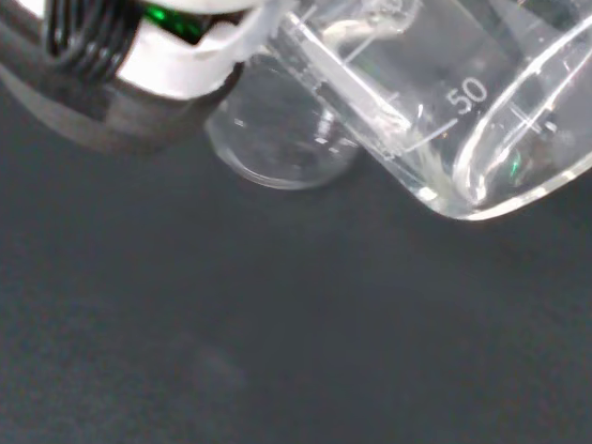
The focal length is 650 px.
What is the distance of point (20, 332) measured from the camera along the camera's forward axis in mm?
236

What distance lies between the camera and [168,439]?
0.734 ft

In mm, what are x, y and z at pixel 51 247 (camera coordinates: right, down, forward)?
(-90, 9, 246)

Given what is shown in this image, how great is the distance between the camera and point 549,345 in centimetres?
23.4

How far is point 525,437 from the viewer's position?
0.224 m

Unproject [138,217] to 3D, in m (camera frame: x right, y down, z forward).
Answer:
(-0.059, -0.002, 0.250)

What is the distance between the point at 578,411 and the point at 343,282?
0.093 metres

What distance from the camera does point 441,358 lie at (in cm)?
23.3

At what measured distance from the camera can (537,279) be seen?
242 millimetres

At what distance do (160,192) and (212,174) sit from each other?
2.1 cm

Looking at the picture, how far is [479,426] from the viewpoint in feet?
0.739

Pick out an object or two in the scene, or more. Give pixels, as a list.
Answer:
- held beaker (484, 97)

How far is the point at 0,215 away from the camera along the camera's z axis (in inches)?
9.83

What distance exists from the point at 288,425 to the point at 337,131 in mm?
113

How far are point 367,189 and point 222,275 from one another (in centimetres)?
6.5
